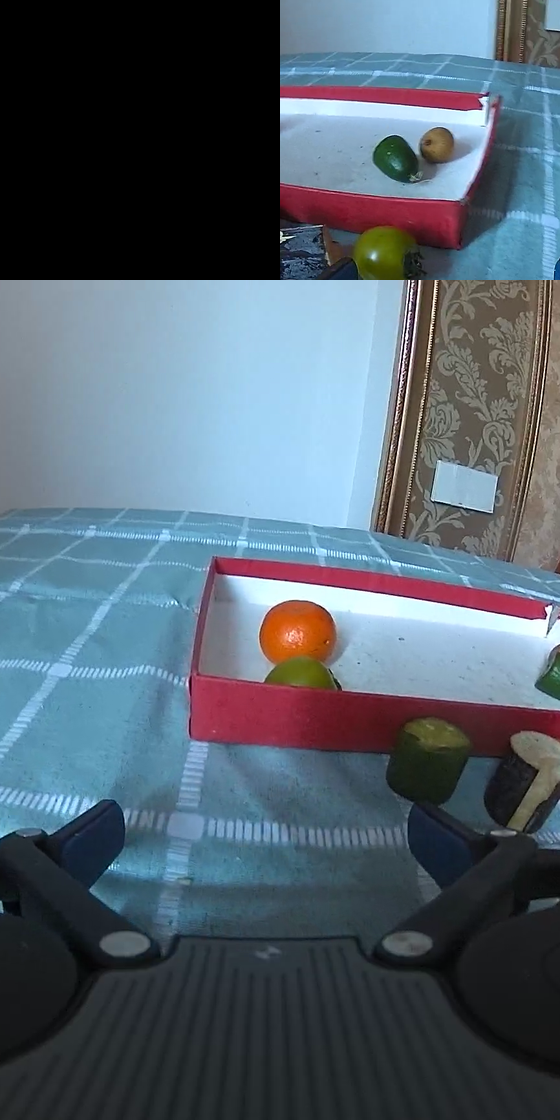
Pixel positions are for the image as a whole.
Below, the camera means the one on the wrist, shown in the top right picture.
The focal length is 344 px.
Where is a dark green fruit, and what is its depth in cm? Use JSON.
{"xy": [396, 158], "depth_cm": 24.9}
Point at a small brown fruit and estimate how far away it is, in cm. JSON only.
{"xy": [436, 144], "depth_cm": 27.3}
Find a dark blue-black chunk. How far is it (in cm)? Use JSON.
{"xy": [299, 252], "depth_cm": 15.2}
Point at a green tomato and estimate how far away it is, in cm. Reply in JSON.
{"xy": [386, 257], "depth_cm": 16.1}
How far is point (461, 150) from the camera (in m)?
0.303
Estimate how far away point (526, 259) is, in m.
0.197
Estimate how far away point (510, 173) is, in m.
0.279
